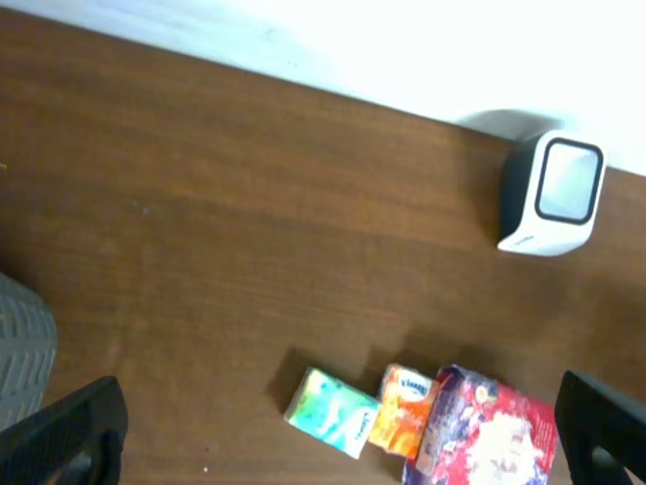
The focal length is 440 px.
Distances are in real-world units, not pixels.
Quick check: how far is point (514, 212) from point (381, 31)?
23.2 cm.
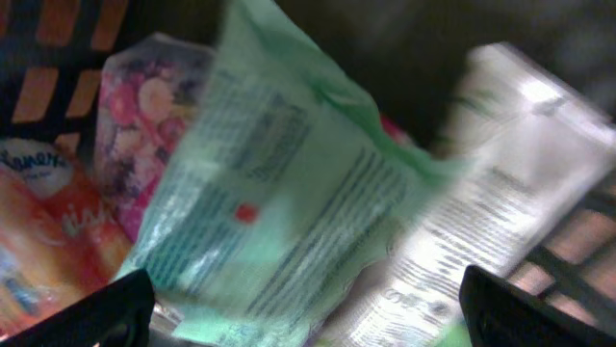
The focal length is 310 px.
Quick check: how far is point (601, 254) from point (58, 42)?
24.5 cm.
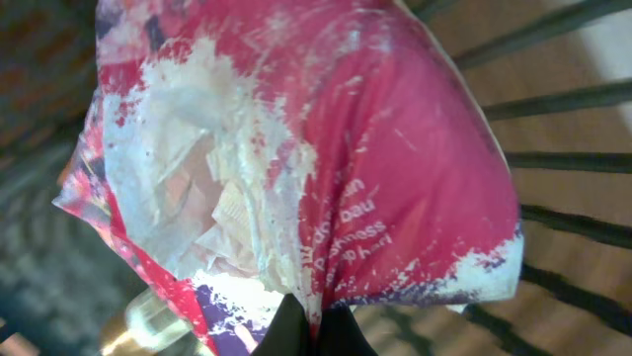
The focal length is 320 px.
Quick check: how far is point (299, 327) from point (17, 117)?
24.9 cm.
